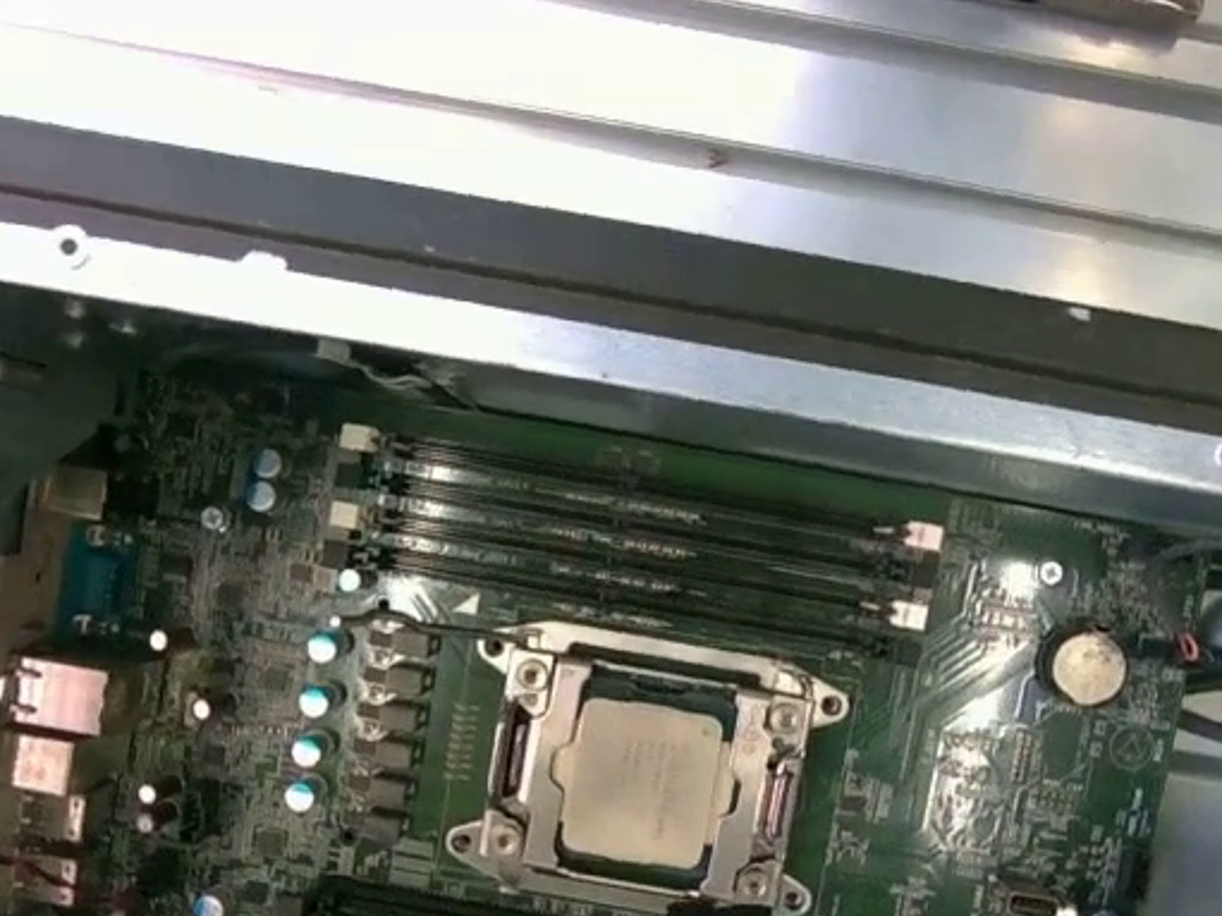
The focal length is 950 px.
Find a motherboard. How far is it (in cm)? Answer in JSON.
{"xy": [472, 682], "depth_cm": 26.2}
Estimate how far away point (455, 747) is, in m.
0.263
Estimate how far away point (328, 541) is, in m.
0.243
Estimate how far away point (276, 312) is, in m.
0.110
